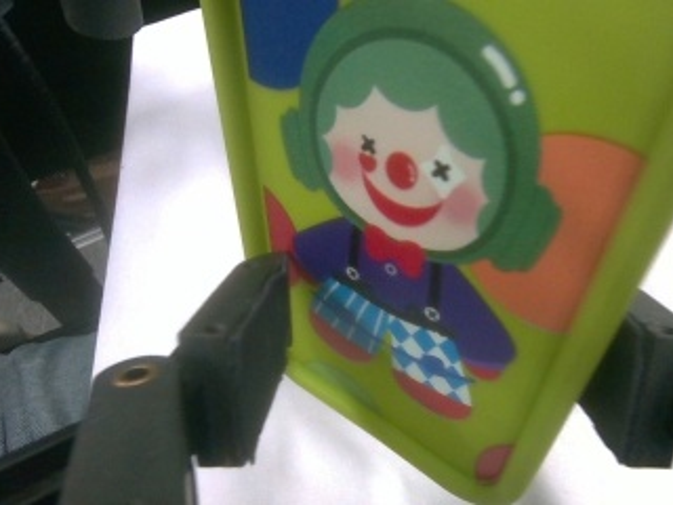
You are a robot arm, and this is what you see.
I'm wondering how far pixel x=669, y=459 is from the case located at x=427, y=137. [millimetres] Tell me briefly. The 3D distance between the case located at x=427, y=137 and pixel x=669, y=459 comes to 61 mm.
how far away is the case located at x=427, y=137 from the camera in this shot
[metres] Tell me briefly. The case located at x=427, y=137 sits 0.062 m from the camera.
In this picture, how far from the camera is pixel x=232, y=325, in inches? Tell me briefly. Pixel x=232, y=325 sits 2.7 in from the camera.
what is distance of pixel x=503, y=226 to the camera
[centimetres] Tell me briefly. Pixel x=503, y=226 has a depth from the camera of 6.0 cm.
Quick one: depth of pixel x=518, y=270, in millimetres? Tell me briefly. The estimated depth of pixel x=518, y=270 from the camera is 62 mm.
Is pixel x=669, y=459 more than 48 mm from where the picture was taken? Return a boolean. true
